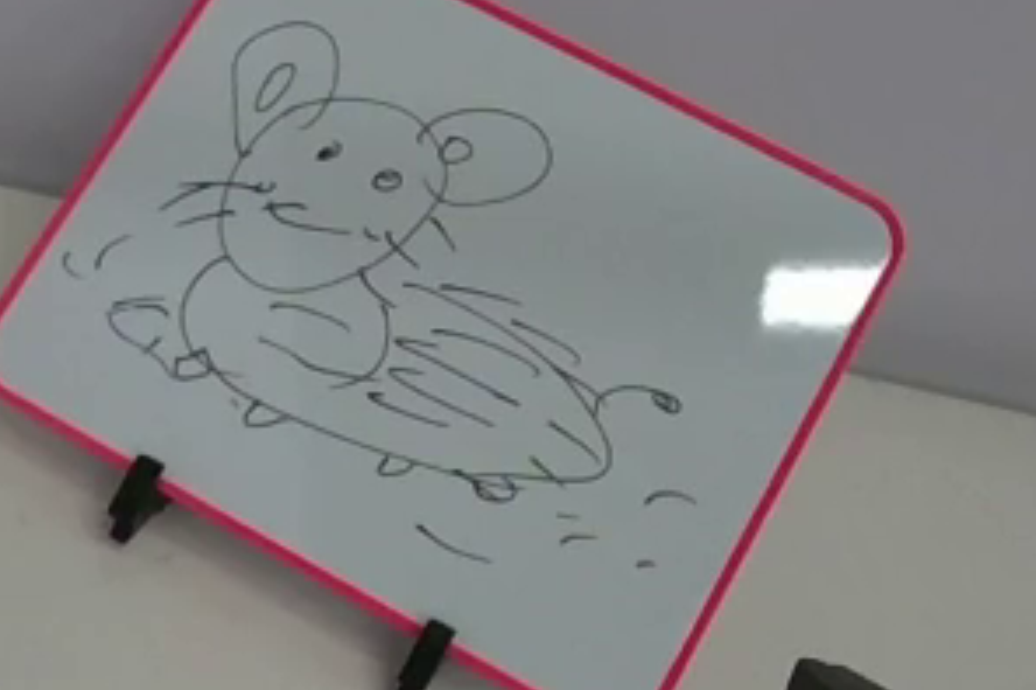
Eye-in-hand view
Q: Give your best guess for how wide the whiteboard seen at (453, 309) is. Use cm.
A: 34.8cm
